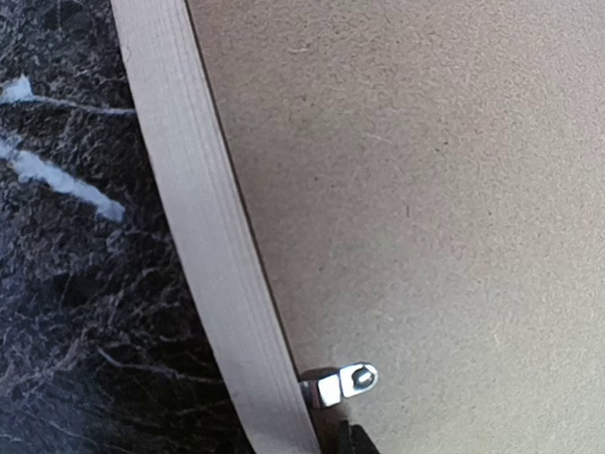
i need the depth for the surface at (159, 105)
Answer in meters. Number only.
0.083
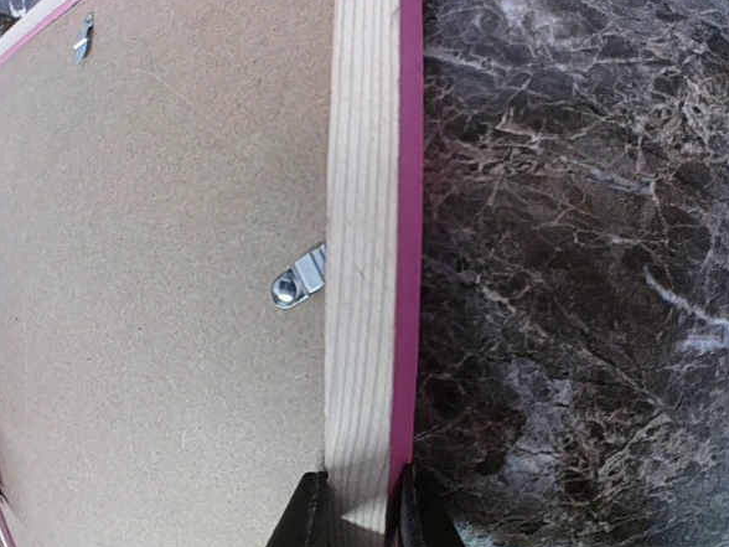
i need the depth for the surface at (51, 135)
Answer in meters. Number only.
0.137
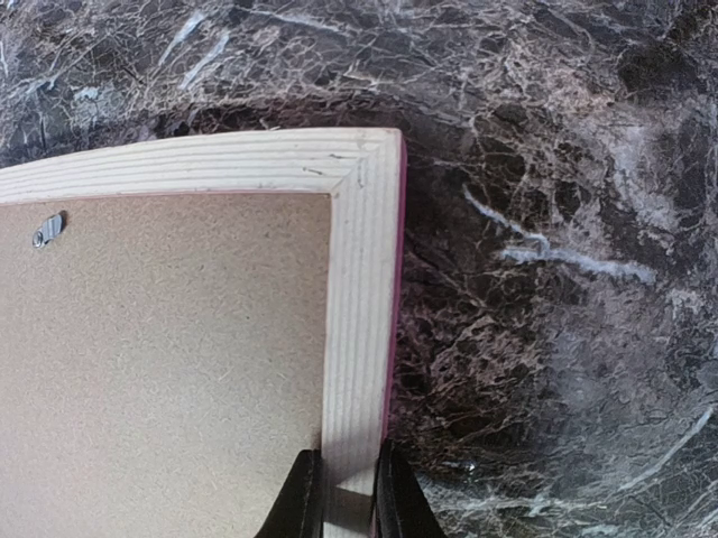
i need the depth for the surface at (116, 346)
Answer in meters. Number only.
0.110
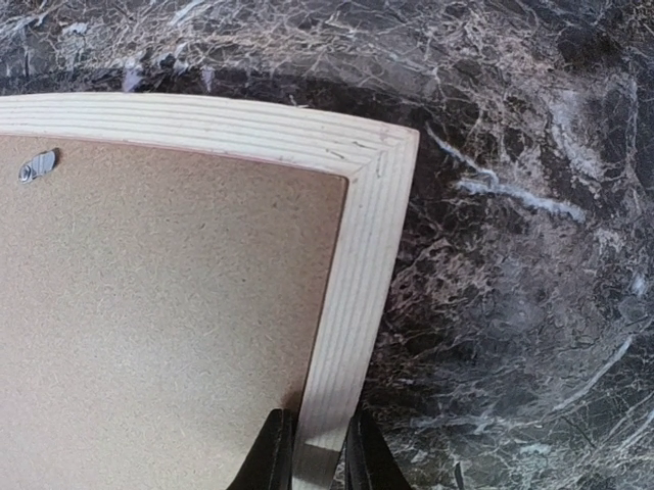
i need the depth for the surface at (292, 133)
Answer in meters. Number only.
0.086
